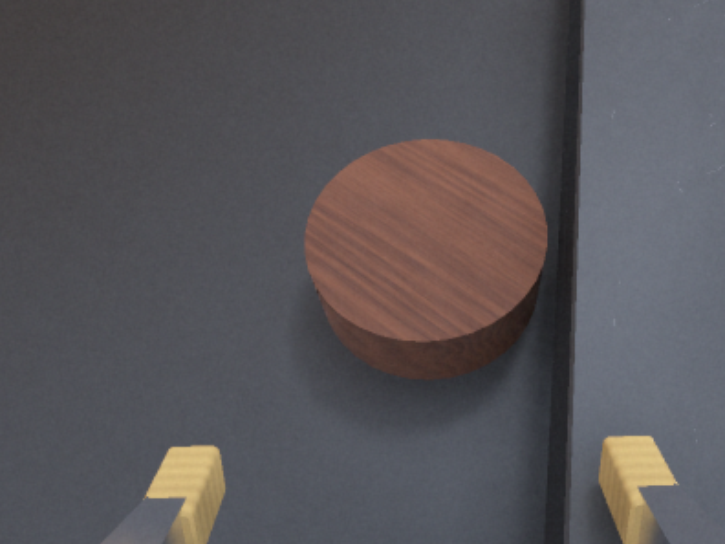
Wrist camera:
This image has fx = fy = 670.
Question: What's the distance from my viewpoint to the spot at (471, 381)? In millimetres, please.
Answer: 164 mm.

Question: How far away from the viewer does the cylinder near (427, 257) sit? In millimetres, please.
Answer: 158 mm.

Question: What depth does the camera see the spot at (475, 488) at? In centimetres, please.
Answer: 15.1 cm.

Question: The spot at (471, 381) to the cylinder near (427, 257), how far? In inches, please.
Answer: 1.3 in.

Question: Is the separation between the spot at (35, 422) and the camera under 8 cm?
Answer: Nope.

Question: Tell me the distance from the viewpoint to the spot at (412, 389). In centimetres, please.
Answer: 16.6 cm.

